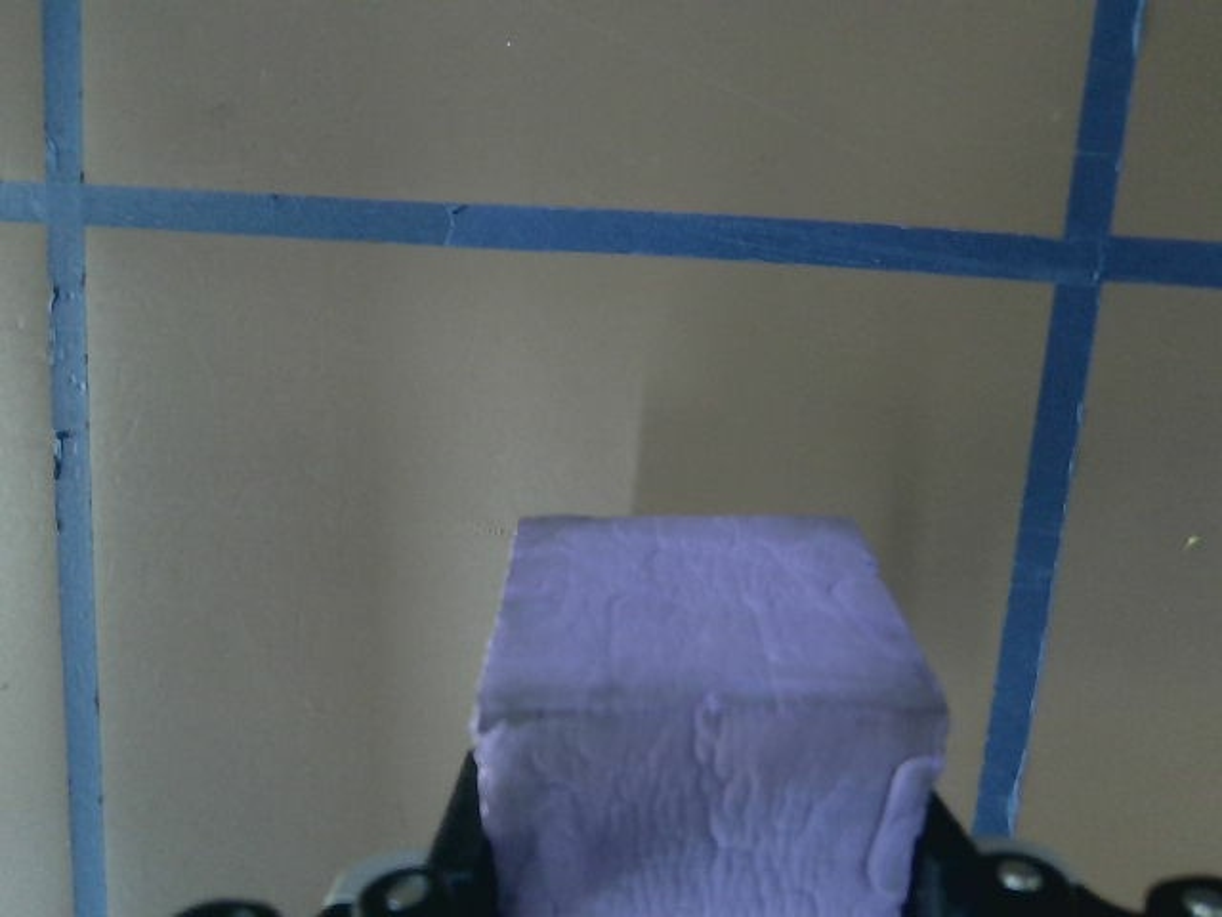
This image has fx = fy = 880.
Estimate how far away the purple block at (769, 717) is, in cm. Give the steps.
Real span ≈ 6.2 cm
Edge pixels: (476, 717), (946, 717)
Span in the image = 946 − 476 = 470 px
Distance = focal length × real span ÷ span in the image = 880 × 6.2 ÷ 470 = 11.6 cm
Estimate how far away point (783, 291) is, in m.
0.202
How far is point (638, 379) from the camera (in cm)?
20.8
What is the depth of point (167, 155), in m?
0.210
